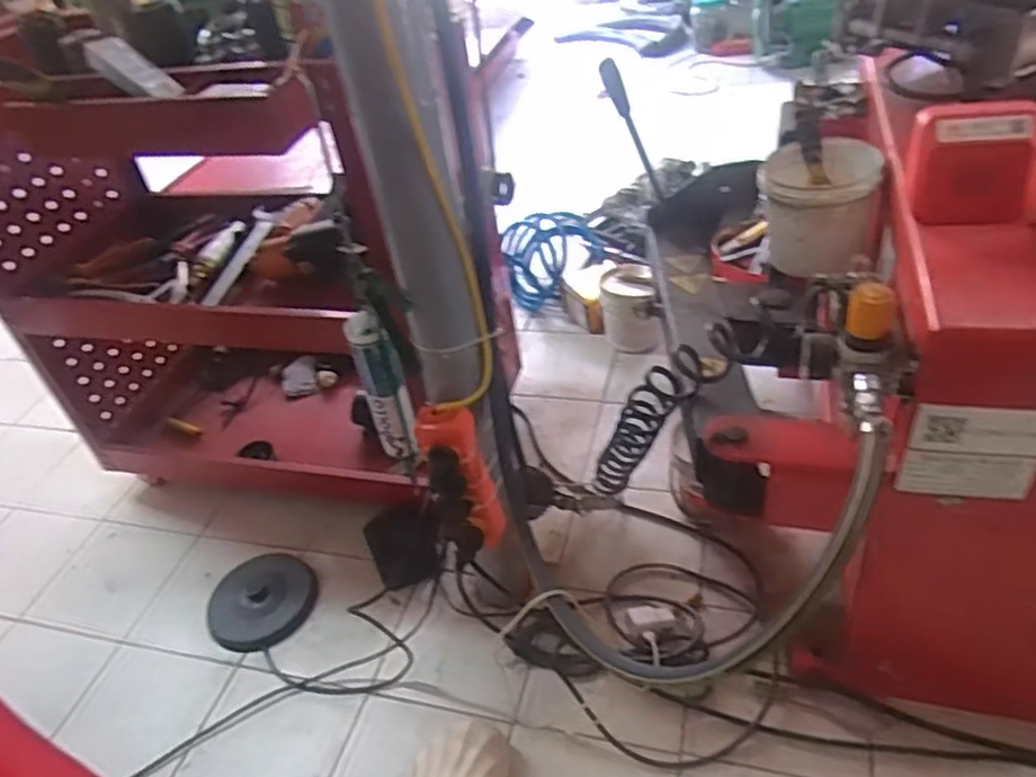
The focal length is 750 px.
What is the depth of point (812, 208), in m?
0.832
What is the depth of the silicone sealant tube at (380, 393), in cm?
92.8
